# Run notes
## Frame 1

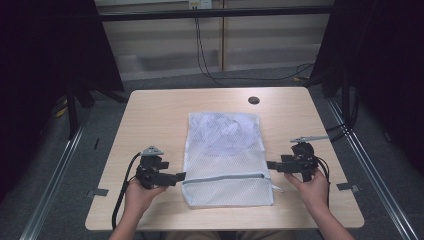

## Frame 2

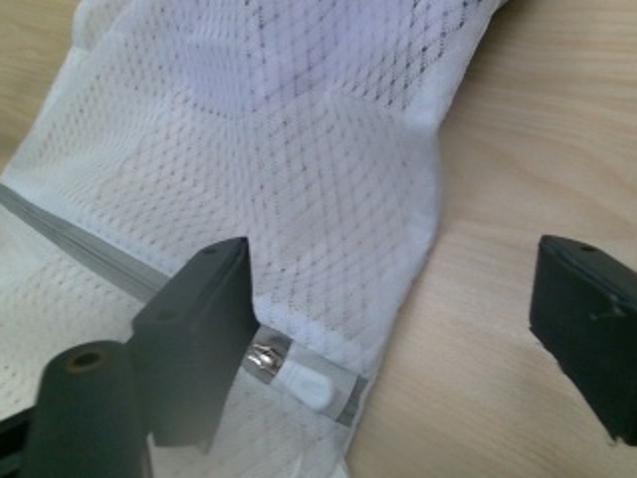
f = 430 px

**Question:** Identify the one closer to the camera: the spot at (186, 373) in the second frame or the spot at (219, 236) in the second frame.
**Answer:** spot at (186, 373) in the second frame

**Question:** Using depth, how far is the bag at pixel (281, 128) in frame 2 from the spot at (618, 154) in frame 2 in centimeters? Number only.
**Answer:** 13.7

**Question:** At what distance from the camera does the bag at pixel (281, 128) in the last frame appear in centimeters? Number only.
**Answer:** 19.7

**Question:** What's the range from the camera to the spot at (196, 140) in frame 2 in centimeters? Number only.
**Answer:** 23.1

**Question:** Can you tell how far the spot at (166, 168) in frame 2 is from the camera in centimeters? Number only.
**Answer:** 23.3

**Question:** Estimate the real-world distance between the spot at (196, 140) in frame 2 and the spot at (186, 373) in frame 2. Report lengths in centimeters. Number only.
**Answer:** 18.3

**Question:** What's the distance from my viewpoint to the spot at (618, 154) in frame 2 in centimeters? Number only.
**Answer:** 15.3

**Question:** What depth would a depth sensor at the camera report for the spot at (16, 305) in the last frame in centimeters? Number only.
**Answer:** 23.1

